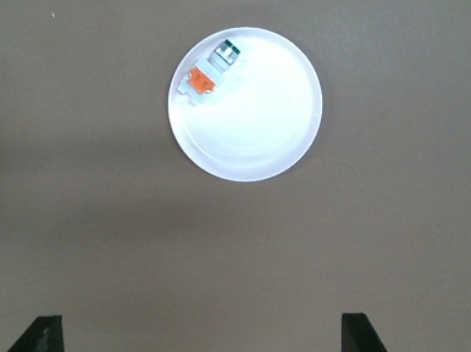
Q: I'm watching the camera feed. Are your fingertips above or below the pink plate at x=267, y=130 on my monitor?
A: The fingertips appear below the pink plate at x=267, y=130 in the picture.
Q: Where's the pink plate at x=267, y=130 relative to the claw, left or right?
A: My answer: right.
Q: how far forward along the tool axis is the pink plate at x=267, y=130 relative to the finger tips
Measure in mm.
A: Roughly 428 mm.
